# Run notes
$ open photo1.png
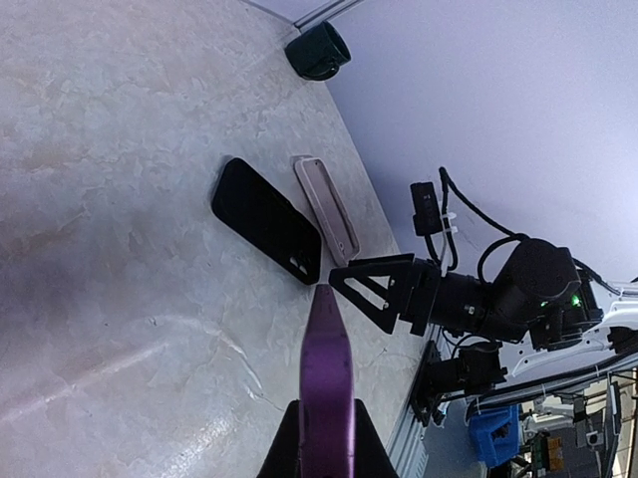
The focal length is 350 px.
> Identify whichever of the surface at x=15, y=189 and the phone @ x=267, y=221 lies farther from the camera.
The phone @ x=267, y=221.
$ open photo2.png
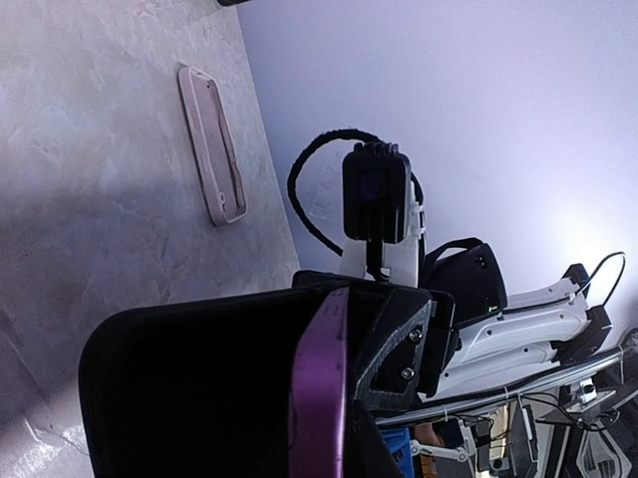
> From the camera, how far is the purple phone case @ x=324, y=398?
0.069m.
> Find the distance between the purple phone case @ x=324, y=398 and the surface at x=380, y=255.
0.140m.
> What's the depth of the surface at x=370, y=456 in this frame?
0.064m.
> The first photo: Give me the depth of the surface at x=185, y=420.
0.208m.
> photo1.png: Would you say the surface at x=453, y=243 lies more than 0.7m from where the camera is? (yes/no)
No.
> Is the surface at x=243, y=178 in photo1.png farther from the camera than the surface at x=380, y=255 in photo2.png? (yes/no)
Yes.
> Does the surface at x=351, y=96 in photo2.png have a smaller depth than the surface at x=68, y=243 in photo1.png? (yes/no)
No.
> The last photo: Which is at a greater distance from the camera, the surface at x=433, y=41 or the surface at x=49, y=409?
The surface at x=433, y=41.
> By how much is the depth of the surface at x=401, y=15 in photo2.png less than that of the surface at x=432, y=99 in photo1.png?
0.120m.
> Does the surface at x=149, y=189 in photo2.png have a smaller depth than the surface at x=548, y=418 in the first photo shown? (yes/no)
Yes.
